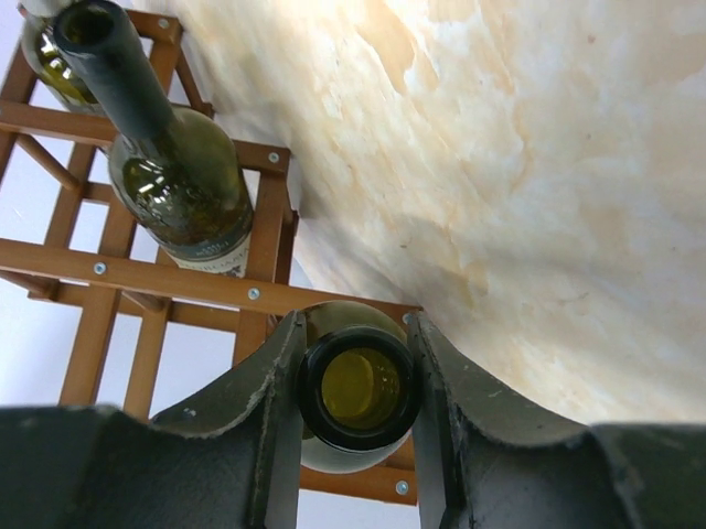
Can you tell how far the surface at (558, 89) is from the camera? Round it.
approximately 5 inches

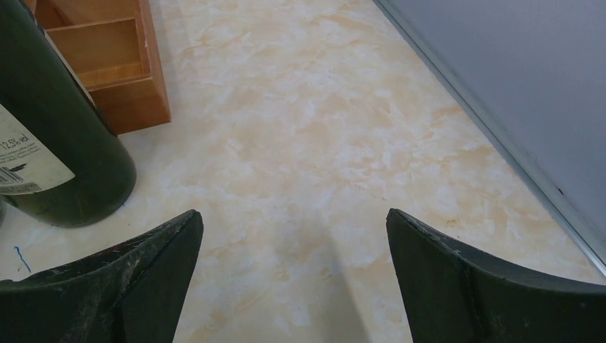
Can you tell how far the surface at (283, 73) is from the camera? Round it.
approximately 12 inches

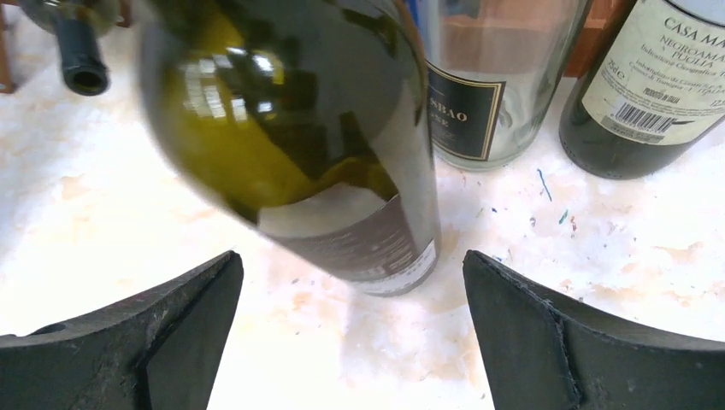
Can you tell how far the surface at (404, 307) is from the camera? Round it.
approximately 10 inches

